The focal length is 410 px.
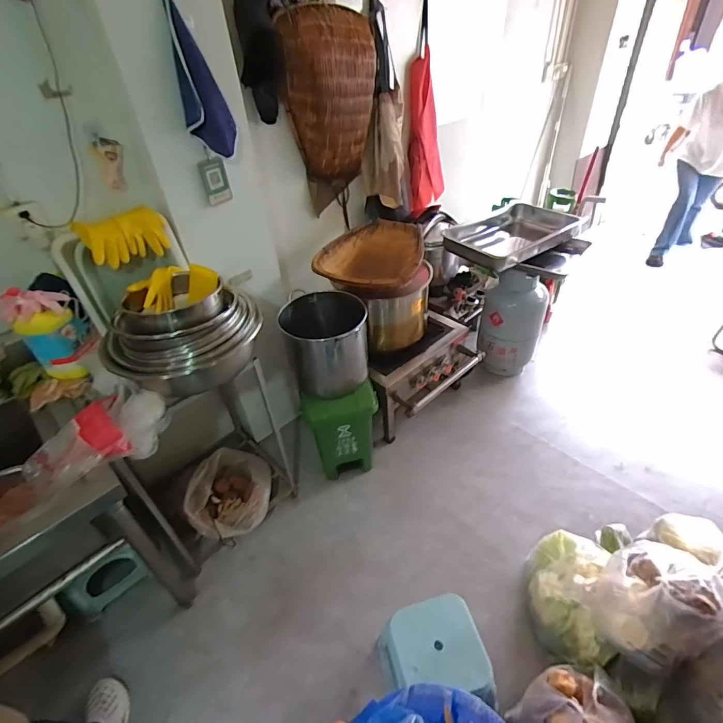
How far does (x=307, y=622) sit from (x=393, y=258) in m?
1.57

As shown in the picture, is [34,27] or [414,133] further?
[414,133]

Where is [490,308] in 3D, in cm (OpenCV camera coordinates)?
(68.4, -28.2, 217.8)

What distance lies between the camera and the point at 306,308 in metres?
1.68

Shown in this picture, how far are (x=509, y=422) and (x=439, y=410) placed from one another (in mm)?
371

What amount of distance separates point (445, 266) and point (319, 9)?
132.6 centimetres

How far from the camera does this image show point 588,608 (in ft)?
4.09

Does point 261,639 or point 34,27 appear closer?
point 34,27

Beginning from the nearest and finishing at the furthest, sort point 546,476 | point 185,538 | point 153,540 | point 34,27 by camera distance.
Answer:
point 34,27 → point 153,540 → point 185,538 → point 546,476

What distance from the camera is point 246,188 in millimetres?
1485

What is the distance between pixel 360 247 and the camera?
1.98 meters

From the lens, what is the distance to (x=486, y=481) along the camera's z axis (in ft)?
6.07

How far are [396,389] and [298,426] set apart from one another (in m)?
0.57

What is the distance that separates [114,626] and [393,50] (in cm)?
256.1

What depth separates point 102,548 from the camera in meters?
1.15

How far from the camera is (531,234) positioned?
2290 mm

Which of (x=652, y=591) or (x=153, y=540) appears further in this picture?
(x=153, y=540)

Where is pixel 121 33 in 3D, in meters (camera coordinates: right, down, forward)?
(-0.618, -0.846, 1.055)

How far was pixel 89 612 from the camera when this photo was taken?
1475 mm

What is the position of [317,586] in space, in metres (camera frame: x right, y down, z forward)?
(-0.165, 0.843, 1.530)

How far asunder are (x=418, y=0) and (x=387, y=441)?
6.655 feet

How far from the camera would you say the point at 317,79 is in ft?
4.98

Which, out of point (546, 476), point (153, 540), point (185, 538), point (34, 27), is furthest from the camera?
point (546, 476)
